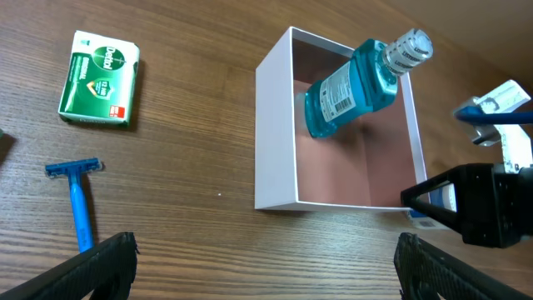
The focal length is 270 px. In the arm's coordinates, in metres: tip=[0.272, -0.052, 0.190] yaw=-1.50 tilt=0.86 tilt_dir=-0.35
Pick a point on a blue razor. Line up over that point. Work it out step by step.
Blue razor: at (79, 204)
Going straight down, the gripper lands at: (178, 238)
Gap right in the image ≈ -0.088 m
Gap up in the image ≈ 0.027 m
Image right, in the arm's axes = (cos(yaw), sin(yaw)) = (cos(-1.50), sin(-1.50)) = (0.071, -0.997)
Image up, in the arm's axes = (-sin(yaw), cos(yaw)) = (0.997, 0.071)
Move = gap right × image right + gap up × image up = -0.088 × (0.071, -0.997) + 0.027 × (0.997, 0.071) = (0.021, 0.090) m
Goal = tip + move = (0.272, -0.052) + (0.021, 0.090) = (0.293, 0.038) m
Length of the move = √(0.021² + 0.090²) = 0.092 m
Lined up before moving (within 0.02 m)? 0.092 ≥ 0.02, so no
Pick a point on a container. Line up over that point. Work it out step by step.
Container: at (275, 125)
Going straight down, the gripper lands at: (178, 238)
Gap right in the image ≈ 0.081 m
Gap up in the image ≈ 0.118 m
Image right, in the arm's axes = (cos(yaw), sin(yaw)) = (cos(-1.50), sin(-1.50)) = (0.071, -0.997)
Image up, in the arm's axes = (-sin(yaw), cos(yaw)) = (0.997, 0.071)
Move = gap right × image right + gap up × image up = 0.081 × (0.071, -0.997) + 0.118 × (0.997, 0.071) = (0.123, -0.072) m
Goal = tip + move = (0.272, -0.052) + (0.123, -0.072) = (0.395, -0.124) m
Length of the move = √(0.123² + (-0.072)²) = 0.143 m
Lined up before moving (within 0.02 m)? 0.143 ≥ 0.02, so no
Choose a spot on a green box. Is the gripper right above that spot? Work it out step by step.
Green box: at (98, 77)
Going straight down, the gripper lands at: (178, 238)
Gap right in the image ≈ -0.093 m
Gap up in the image ≈ 0.144 m
Image right, in the arm's axes = (cos(yaw), sin(yaw)) = (cos(-1.50), sin(-1.50)) = (0.071, -0.997)
Image up, in the arm's axes = (-sin(yaw), cos(yaw)) = (0.997, 0.071)
Move = gap right × image right + gap up × image up = -0.093 × (0.071, -0.997) + 0.144 × (0.997, 0.071) = (0.137, 0.103) m
Goal = tip + move = (0.272, -0.052) + (0.137, 0.103) = (0.409, 0.051) m
Length of the move = √(0.137² + 0.103²) = 0.171 m
Lined up (within 0.02 m)? 0.171 ≥ 0.02, so no
